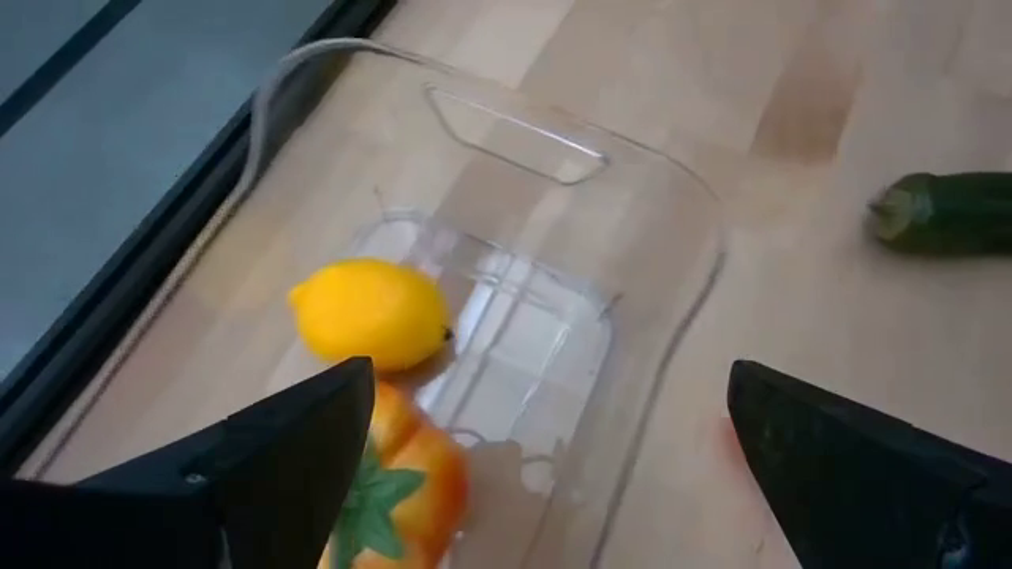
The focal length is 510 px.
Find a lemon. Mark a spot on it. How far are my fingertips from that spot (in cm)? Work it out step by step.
Where the fingertips would meet: pixel (558, 379), depth ≈ 11.0 cm
Lemon: pixel (370, 308), depth ≈ 21.5 cm
Forward = object depth - fingertip depth = 21.5 - 11.0 = 10.5 cm
Right of the fingertips ≈ -6.9 cm
Down from the fingertips ≈ -1.1 cm
Straight-line distance = √(forward² + right² + down²) = √(10.5² + (-6.9)² + (-1.1)²) = 12.6 cm
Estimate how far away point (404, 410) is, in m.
0.194
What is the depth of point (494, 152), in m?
0.301
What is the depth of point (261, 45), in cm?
120.9
